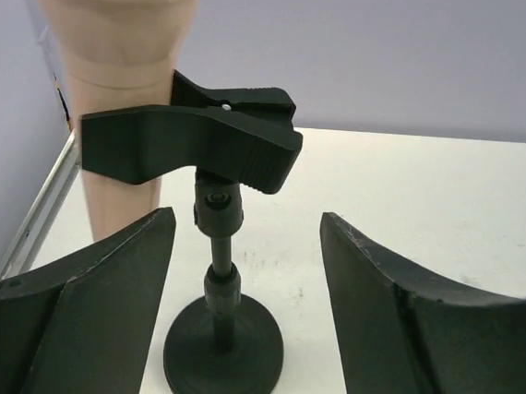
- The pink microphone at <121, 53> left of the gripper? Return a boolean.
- True
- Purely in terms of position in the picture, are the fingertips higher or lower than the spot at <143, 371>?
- In the picture, the fingertips appear higher than the spot at <143, 371>.
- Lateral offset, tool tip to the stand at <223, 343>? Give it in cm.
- Should be 2.4 cm left.
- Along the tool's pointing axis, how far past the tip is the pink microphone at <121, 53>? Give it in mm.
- Around 13 mm forward.
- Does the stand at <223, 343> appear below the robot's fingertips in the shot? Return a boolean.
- True.
